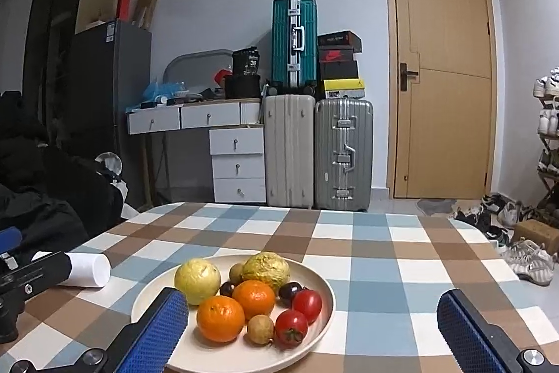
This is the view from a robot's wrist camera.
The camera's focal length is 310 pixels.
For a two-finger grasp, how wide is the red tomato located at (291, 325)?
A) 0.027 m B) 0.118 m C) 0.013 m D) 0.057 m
A) 0.027 m

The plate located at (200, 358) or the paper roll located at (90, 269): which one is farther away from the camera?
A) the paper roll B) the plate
A) the paper roll

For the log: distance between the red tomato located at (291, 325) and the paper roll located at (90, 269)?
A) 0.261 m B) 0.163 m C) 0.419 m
A) 0.261 m

